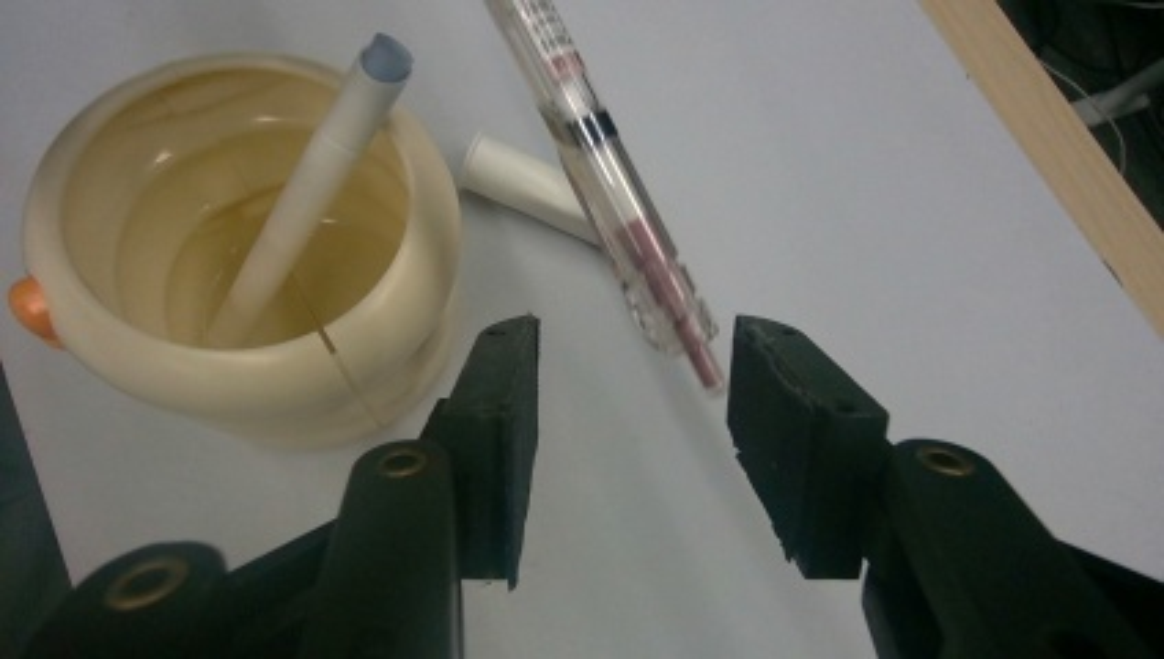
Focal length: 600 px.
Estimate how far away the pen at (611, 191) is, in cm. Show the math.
Actual span ≈ 1.3 cm
Opposite edges: (582, 207), (638, 178)
Span in the image = √((638 − 582)² + (207 − 178)²) = 63 px
Distance = focal length × actual span ÷ span in the image = 600 × 1.3 ÷ 63 = 12.4 cm
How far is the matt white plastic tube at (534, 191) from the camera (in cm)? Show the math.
Actual span ≈ 2.1 cm
Opposite edges: (526, 212), (546, 166)
Span in the image = √((546 − 526)² + (212 − 166)²) = 50 px
Distance = focal length × actual span ÷ span in the image = 600 × 2.1 ÷ 50 = 25.2 cm
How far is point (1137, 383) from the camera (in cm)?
31.2
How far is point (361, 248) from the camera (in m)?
0.245
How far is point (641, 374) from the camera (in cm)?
25.8
